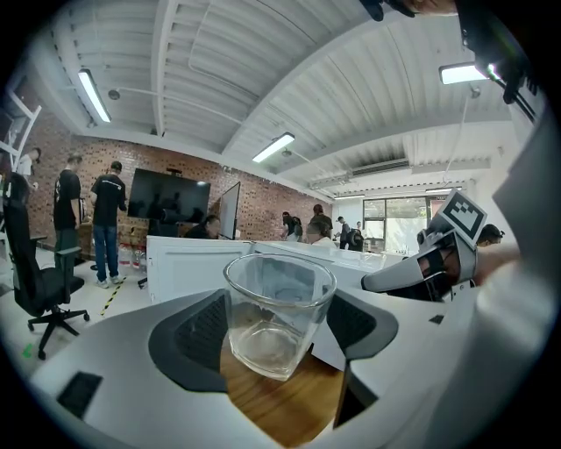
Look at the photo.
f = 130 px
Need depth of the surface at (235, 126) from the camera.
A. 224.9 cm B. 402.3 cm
A.
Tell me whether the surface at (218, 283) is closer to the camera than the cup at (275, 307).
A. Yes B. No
B.
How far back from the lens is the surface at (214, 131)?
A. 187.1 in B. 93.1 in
B.
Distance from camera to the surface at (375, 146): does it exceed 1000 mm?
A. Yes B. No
A.
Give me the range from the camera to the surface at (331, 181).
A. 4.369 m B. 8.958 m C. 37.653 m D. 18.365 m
A.
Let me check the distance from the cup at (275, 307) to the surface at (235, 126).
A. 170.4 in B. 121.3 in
B.
